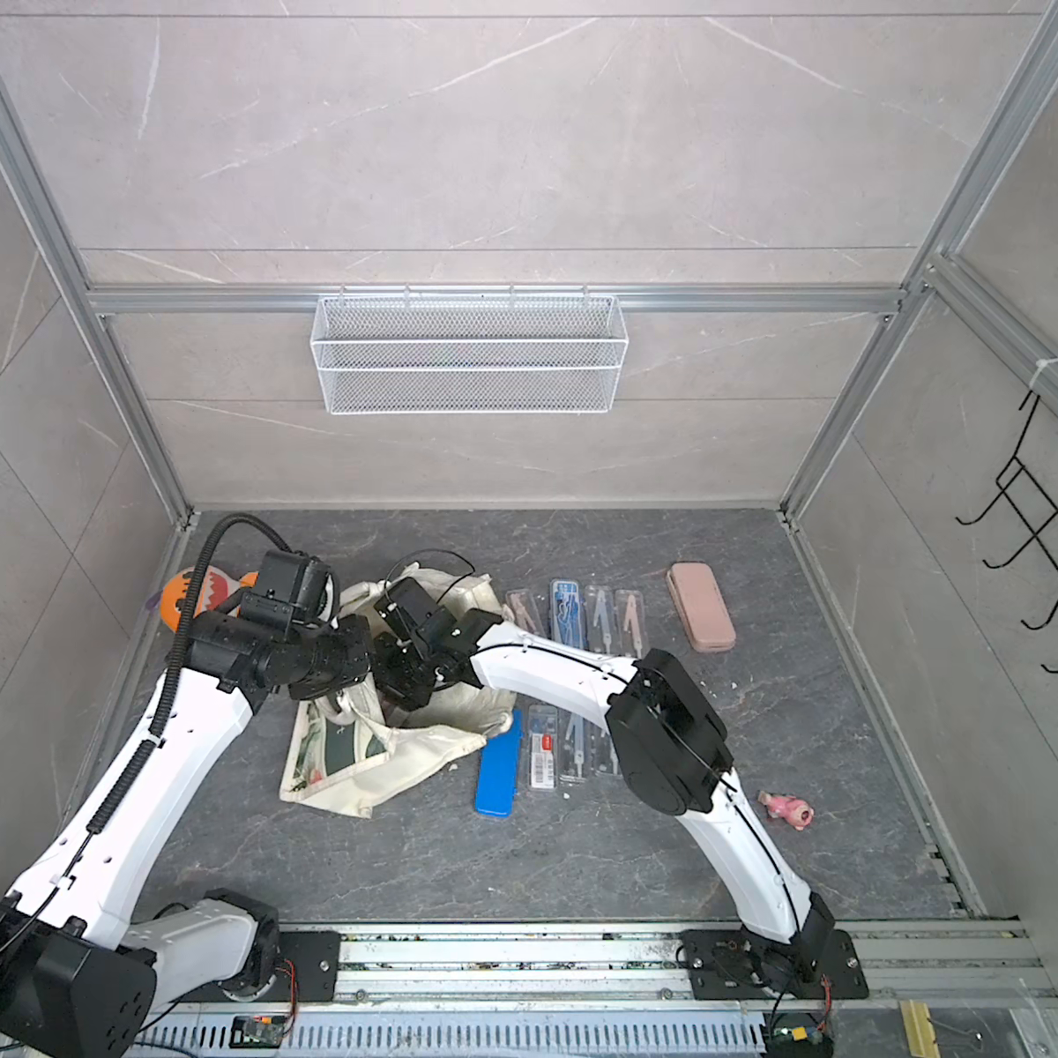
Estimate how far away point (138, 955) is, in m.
0.460
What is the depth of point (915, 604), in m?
0.982
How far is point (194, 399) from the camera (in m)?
1.083
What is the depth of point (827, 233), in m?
0.878
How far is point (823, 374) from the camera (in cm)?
105.4
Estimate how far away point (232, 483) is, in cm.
122.8
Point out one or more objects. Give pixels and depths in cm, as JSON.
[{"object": "white wire mesh basket", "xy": [360, 369], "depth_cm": 100.8}, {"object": "black wire hook rack", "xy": [1017, 487], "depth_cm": 78.2}, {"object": "aluminium base rail", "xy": [908, 967], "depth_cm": 76.4}, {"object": "pink glasses case", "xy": [709, 623], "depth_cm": 104.4}]
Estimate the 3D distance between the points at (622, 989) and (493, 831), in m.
0.227
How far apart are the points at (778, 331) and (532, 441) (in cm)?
42.3
